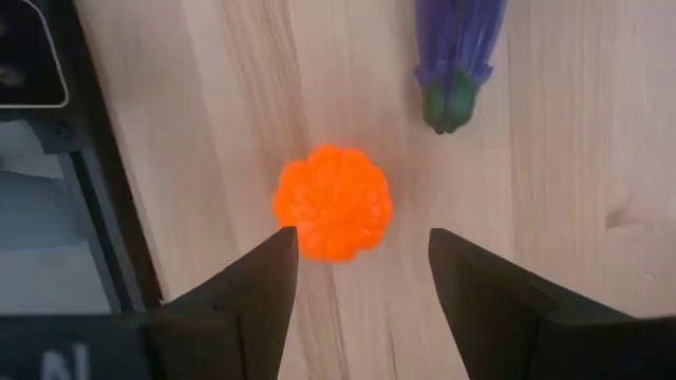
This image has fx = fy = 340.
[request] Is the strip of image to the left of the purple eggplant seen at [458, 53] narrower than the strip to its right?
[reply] No.
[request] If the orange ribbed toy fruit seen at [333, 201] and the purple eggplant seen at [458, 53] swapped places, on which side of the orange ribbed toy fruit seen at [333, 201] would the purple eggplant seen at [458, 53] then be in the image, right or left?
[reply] Left.
